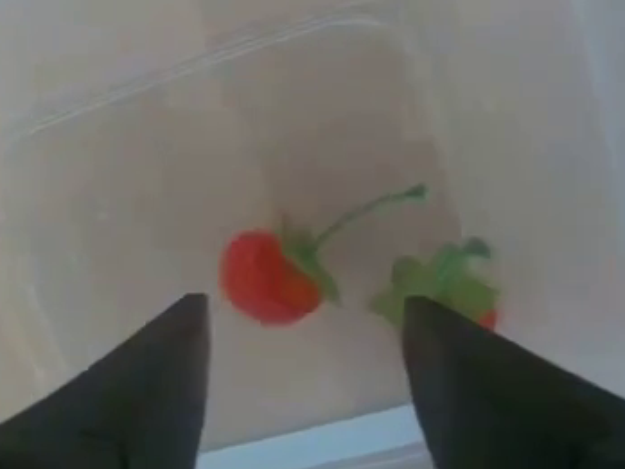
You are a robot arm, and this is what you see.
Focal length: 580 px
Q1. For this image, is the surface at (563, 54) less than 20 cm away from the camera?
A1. yes

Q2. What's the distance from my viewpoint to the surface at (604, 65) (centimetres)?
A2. about 13.4 cm

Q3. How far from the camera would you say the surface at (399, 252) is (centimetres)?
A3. about 14.7 cm

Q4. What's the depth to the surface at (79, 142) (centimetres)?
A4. about 14.5 cm

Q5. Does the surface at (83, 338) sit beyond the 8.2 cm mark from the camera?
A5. yes

